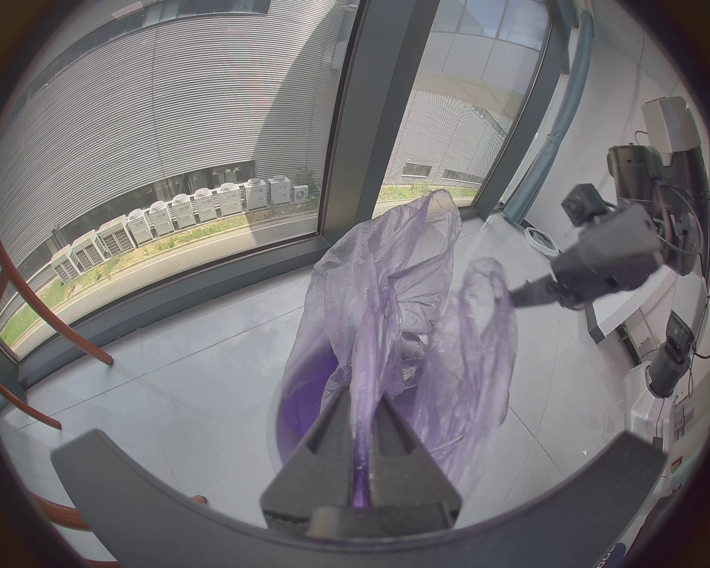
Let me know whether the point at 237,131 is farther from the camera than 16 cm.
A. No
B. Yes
B
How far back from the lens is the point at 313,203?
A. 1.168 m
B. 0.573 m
B
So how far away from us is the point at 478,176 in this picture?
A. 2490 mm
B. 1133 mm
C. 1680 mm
B
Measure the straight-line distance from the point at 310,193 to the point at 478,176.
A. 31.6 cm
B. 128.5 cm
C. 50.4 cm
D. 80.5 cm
B
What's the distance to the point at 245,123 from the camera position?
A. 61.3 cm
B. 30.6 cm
B
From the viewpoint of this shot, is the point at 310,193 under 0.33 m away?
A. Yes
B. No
B
